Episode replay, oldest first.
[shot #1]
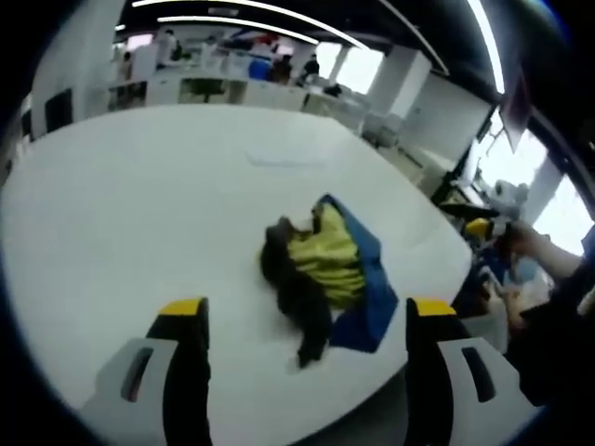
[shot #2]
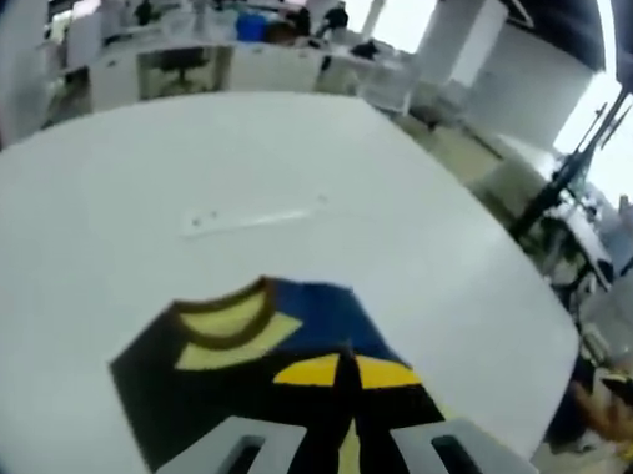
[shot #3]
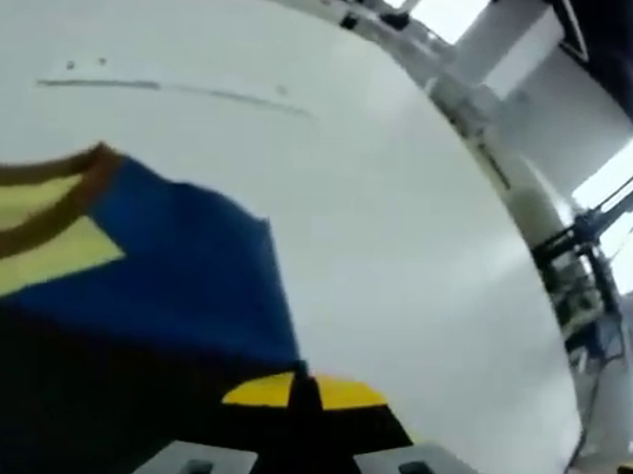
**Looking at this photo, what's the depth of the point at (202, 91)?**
9.2 inches

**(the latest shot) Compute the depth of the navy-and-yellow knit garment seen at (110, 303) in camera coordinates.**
4.2 inches

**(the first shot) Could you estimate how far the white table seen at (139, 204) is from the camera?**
11.3 inches

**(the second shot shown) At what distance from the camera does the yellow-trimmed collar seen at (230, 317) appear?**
11.6 inches

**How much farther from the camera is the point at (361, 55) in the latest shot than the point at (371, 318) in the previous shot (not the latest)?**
9.7 inches

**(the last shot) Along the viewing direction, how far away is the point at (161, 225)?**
5.6 inches

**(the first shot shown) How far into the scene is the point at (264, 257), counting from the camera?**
10.8 inches

